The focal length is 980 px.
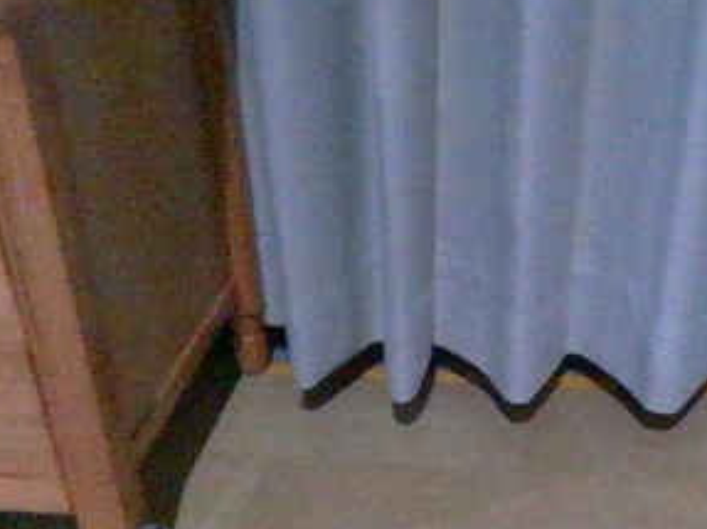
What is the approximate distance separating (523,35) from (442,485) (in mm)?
422

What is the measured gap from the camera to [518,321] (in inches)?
35.45

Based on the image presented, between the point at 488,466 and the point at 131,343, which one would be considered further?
the point at 488,466

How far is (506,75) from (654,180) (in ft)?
0.498

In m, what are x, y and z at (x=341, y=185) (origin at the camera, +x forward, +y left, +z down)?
(0.912, 0.009, -0.071)

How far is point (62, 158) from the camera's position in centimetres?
64.1

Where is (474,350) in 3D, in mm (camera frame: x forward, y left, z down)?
(946, -117, 84)

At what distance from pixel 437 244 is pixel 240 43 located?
0.804 ft

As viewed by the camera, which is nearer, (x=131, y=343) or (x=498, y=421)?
(x=131, y=343)

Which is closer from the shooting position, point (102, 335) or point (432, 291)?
point (102, 335)

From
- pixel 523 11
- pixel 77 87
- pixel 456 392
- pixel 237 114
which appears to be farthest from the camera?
pixel 456 392

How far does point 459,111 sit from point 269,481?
1.304 feet

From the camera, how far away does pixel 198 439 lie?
103.0 centimetres

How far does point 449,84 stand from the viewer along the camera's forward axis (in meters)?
0.833

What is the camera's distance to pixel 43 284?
2.146 ft

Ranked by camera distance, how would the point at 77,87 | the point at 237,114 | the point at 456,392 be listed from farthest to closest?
the point at 456,392
the point at 237,114
the point at 77,87

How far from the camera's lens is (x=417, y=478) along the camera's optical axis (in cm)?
94.2

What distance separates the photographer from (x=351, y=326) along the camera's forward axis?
3.236 ft

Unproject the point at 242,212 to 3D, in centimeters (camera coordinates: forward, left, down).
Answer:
(96.8, 10.3, -4.8)

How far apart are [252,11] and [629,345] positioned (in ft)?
1.462

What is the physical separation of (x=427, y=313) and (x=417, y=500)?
177 mm

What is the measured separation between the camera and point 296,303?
0.941 m

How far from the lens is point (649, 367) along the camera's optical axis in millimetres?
880
